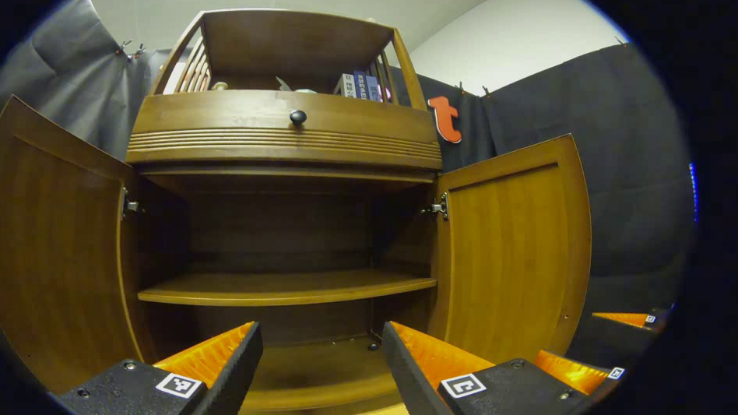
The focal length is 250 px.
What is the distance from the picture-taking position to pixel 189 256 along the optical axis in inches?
20.80

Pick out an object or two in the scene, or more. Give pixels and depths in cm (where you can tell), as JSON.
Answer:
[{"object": "dark knob", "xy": [297, 117], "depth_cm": 33.3}, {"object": "inner shelf", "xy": [286, 288]}, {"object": "wooden shoe cabinet", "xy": [286, 150], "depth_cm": 33.3}]

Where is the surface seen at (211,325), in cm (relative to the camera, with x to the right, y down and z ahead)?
(-44.1, 39.7, 53.8)

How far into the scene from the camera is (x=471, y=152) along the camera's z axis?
1055 millimetres

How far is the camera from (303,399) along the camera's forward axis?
0.343 meters

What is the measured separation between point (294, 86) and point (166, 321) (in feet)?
2.732

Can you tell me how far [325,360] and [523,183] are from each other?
63.2 centimetres

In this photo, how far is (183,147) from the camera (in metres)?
0.269

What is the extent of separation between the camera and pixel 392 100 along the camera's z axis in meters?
0.608

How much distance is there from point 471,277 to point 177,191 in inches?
24.00

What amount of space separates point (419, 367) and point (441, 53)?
6.865 feet

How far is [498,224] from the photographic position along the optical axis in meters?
0.325

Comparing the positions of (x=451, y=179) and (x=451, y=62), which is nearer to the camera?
(x=451, y=179)

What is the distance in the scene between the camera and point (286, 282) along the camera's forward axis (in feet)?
1.528

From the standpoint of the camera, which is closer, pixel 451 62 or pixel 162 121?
pixel 162 121

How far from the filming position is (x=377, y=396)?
1.234ft

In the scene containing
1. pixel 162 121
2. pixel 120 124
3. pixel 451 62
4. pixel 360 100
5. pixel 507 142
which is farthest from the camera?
pixel 451 62

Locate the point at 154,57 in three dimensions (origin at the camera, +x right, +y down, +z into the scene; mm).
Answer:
(-780, -695, 510)
